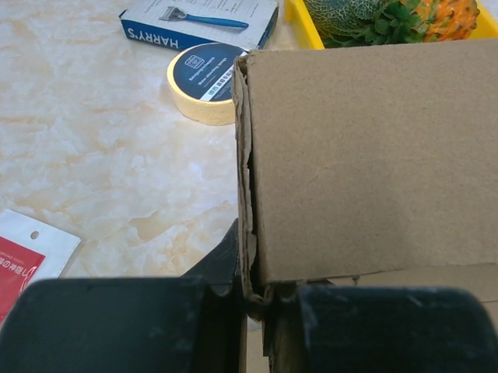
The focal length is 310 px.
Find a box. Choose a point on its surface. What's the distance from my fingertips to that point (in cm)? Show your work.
Where the fingertips would meet: at (254, 226), depth ≈ 14.9 cm
Box: at (142, 25), depth ≈ 39.8 cm
Ahead = object depth − fingertip depth = 39.8 − 14.9 = 24.9 cm
Right of the fingertips ≈ -14.7 cm
Down from the fingertips ≈ -23.3 cm
Distance = √(ahead² + right² + down²) = √(24.9² + (-14.7)² + (-23.3)²) = 37.1 cm
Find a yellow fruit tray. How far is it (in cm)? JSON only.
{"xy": [296, 15], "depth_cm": 38.2}
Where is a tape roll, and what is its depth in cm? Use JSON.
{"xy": [199, 73], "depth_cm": 35.0}
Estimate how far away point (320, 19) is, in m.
0.39
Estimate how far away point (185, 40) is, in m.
0.40
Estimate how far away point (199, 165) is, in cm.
33.9
